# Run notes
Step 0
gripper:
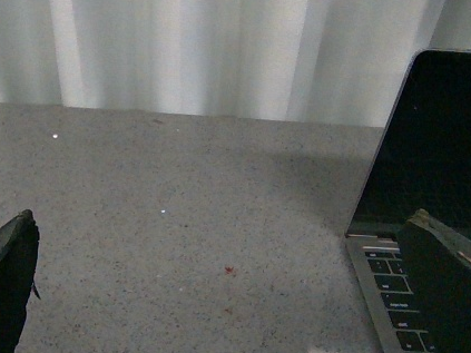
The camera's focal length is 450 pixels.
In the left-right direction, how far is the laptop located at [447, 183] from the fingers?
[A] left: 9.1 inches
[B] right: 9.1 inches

B

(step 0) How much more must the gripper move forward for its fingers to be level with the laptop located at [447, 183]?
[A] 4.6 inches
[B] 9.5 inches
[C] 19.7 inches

B

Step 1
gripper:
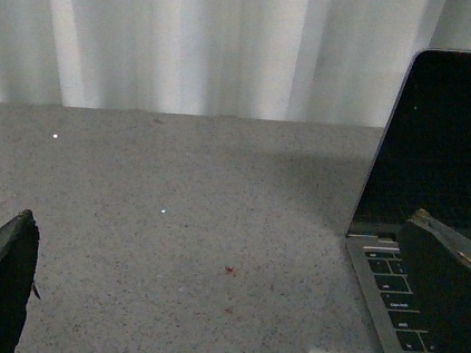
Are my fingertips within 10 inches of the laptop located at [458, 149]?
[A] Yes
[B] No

B

